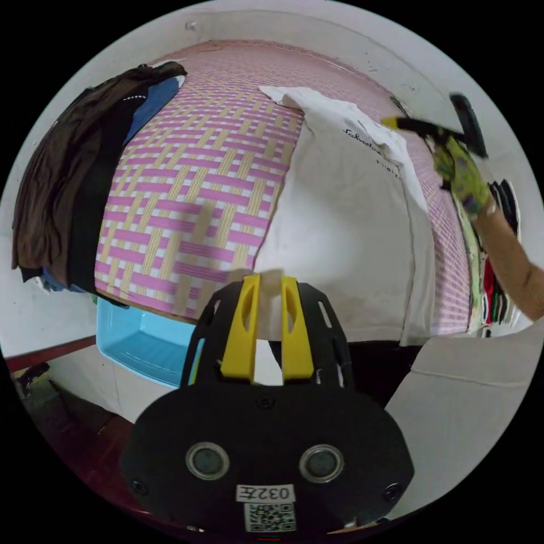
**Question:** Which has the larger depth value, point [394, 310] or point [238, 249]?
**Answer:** point [394, 310]

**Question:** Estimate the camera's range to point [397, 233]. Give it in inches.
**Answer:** 13.4

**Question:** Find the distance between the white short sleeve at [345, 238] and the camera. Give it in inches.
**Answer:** 11.7

